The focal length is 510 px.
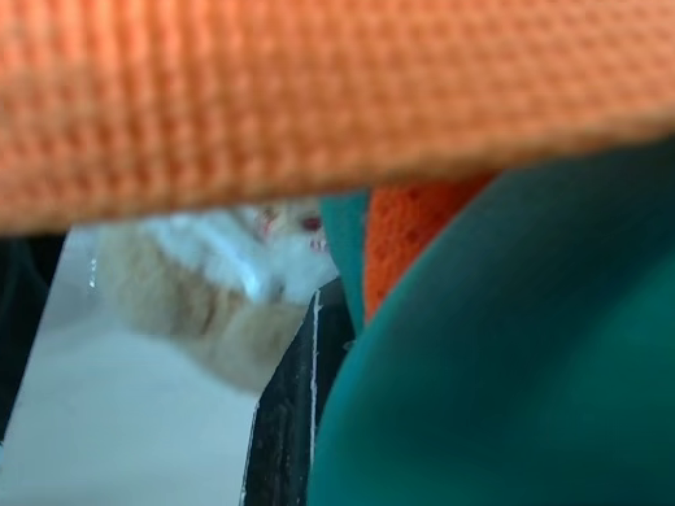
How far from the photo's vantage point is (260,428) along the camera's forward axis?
0.074 m

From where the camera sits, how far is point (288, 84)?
0.055m

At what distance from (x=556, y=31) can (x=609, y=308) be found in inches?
1.22

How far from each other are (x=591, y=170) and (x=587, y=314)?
0.051ft

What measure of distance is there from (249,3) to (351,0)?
0.011 meters

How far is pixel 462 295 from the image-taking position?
0.058 metres

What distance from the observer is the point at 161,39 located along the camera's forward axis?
52 millimetres

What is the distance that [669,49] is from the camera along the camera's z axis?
2.19 inches

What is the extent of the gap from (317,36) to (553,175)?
30 millimetres

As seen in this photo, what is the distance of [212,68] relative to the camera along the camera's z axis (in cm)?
5.4

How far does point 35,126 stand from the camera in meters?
0.052

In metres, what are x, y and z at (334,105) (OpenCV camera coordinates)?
(0.000, -0.016, 0.055)

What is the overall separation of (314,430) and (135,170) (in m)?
0.039

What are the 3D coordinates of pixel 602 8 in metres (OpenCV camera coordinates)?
(0.030, -0.027, 0.056)

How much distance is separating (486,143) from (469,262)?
0.52 inches

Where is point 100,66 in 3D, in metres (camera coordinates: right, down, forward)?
(-0.024, -0.019, 0.051)

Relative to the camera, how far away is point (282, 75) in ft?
0.180

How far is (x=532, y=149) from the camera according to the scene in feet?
0.177
